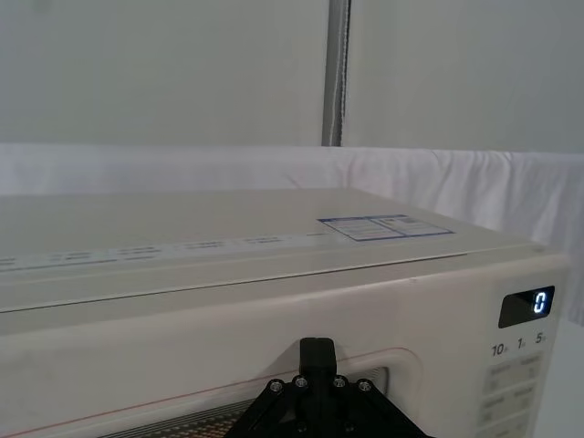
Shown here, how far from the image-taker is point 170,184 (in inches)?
17.90

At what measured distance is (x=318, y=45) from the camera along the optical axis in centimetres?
73.9

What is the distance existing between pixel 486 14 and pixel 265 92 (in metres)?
0.554

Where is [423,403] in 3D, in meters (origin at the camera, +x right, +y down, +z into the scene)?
(0.078, 0.111, 0.217)

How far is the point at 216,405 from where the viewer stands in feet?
0.527

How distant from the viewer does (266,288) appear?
0.174 meters

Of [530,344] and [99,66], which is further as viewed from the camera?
[99,66]

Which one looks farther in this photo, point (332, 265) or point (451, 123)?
point (451, 123)

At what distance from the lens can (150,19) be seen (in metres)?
0.626

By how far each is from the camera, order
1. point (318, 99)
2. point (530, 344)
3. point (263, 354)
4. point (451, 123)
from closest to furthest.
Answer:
1. point (263, 354)
2. point (530, 344)
3. point (318, 99)
4. point (451, 123)

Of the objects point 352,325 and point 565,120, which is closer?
point 352,325

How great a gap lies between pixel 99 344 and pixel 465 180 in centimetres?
66.9

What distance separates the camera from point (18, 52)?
57.1cm

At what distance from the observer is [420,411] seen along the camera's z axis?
21.8 centimetres

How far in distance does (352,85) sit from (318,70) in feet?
0.269

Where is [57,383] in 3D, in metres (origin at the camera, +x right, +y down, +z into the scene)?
(-0.088, 0.061, 0.133)

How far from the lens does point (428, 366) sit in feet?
0.694

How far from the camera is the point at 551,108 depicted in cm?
95.4

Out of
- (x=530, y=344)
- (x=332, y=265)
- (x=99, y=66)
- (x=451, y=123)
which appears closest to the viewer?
(x=332, y=265)

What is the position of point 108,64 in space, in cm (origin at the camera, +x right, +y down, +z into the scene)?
(-32.1, -26.8, 61.7)

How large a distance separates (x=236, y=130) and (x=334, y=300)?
60.0 centimetres

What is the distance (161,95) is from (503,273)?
627mm

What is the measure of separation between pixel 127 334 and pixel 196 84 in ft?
2.043
